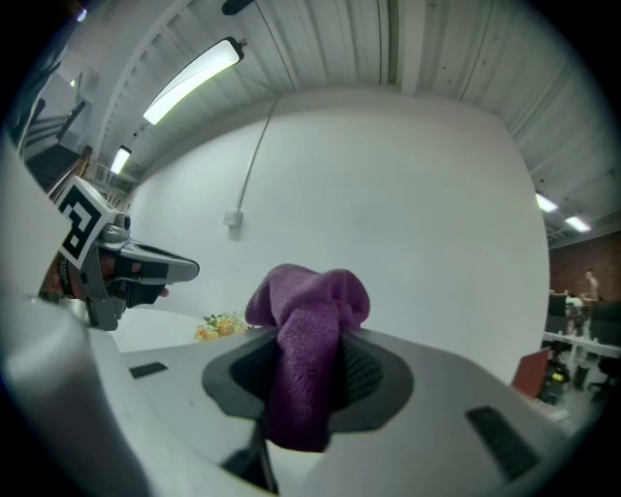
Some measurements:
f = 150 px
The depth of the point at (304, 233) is 630 millimetres.
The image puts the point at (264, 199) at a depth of 717 millimetres.
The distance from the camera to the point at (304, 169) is 688 millimetres.
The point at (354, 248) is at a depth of 565 millimetres.
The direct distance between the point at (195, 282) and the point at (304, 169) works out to 922 millimetres.
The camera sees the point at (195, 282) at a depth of 761 millimetres.
